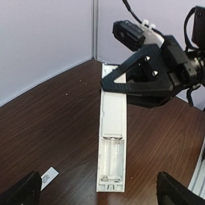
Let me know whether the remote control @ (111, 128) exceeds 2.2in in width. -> No.
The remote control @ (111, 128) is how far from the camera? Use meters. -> 0.151m.
